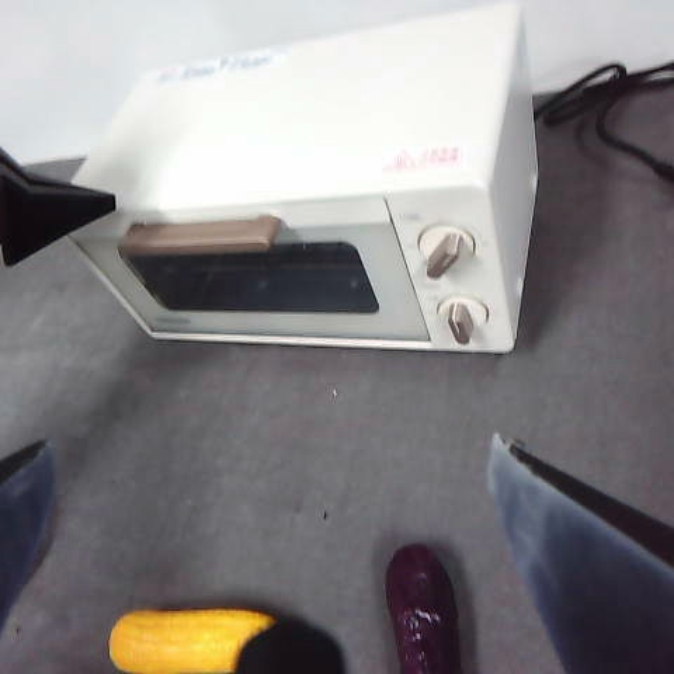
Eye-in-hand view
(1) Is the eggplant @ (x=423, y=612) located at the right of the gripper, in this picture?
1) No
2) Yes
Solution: 2) Yes
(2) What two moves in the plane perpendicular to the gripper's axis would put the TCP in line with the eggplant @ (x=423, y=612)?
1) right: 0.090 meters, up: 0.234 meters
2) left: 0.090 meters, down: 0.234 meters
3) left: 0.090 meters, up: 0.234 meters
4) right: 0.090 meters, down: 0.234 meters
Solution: 4) right: 0.090 meters, down: 0.234 meters
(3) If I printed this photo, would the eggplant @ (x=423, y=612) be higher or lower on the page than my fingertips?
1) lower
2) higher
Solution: 1) lower
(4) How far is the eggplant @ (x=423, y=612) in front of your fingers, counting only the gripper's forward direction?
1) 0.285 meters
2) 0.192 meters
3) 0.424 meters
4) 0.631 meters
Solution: 2) 0.192 meters
